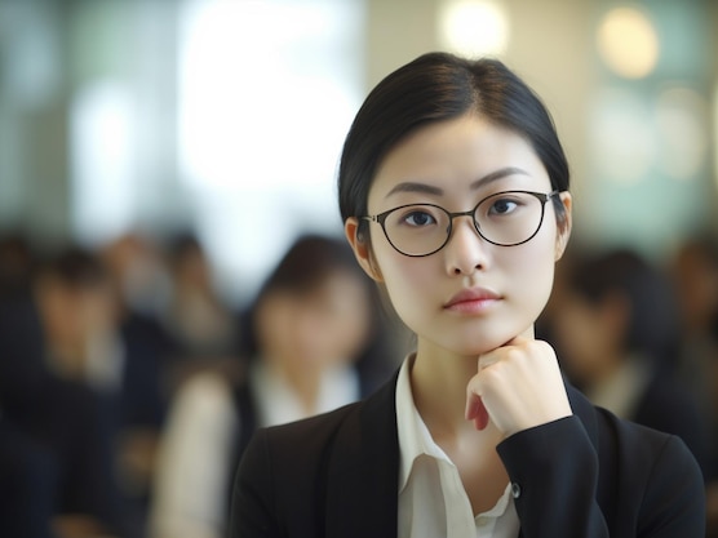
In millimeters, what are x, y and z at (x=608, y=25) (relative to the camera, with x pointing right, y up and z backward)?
(2102, 2053, -9770)

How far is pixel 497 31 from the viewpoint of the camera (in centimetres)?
975

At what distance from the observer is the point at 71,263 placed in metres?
5.28

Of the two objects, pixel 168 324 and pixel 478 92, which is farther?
pixel 168 324

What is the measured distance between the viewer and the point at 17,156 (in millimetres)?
10460

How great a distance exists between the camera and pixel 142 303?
24.5 feet

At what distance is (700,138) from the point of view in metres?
9.77

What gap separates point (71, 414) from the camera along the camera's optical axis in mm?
3731

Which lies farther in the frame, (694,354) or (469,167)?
(694,354)

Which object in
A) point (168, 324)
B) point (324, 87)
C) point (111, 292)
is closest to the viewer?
point (111, 292)

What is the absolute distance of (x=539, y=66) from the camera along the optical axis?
973cm

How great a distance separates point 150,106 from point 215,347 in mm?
4353

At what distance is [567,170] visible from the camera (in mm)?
1473

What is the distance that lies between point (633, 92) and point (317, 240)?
7.01 meters

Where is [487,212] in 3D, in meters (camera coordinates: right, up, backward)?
(0.15, 0.07, -1.37)

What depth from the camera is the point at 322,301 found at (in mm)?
3263

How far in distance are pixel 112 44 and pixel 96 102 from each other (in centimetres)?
55

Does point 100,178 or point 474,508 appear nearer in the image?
point 474,508

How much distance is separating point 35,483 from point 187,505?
29.9 inches

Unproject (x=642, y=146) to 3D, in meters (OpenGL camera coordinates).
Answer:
(2.41, 1.04, -9.87)

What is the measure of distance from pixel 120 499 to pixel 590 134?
684cm

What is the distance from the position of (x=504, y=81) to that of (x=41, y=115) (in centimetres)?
954

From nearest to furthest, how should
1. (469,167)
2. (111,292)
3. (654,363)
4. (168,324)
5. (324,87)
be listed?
(469,167) < (654,363) < (111,292) < (168,324) < (324,87)
